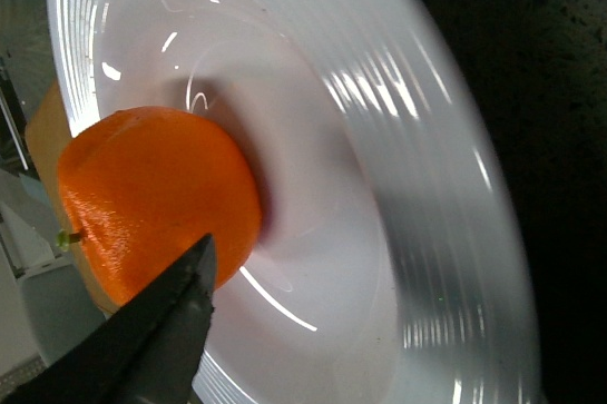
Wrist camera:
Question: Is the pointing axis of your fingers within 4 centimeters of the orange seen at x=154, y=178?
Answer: no

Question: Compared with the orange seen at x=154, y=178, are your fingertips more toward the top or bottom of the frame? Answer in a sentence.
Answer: The fingertips are nearer the bottom of the frame than the orange seen at x=154, y=178.

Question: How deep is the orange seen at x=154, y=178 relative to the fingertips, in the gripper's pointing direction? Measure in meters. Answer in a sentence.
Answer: Projected onto the approach axis, the distance from the fingertips to the orange seen at x=154, y=178 comes to 0.034 meters.

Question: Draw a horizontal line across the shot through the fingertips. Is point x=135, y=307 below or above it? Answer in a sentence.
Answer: Point x=135, y=307 appears below the fingertips in the shot.

